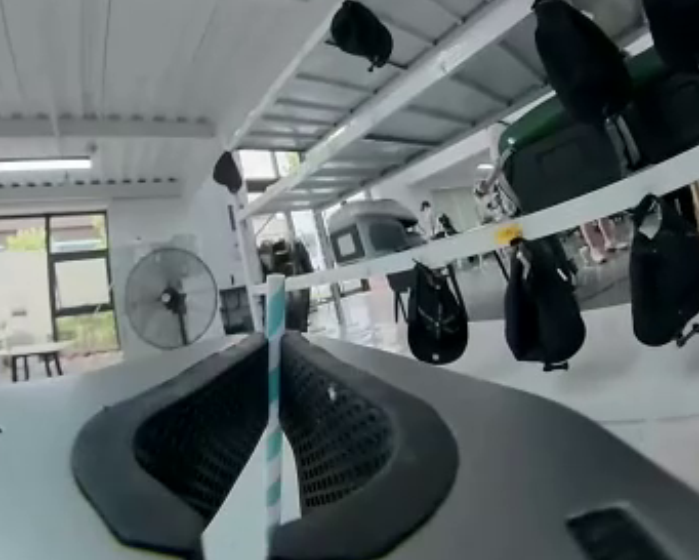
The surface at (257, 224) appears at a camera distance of 537cm.
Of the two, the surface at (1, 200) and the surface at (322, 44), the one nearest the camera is the surface at (322, 44).
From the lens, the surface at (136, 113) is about 222cm away.
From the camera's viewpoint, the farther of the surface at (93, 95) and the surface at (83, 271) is the surface at (83, 271).
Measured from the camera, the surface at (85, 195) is 334cm away.
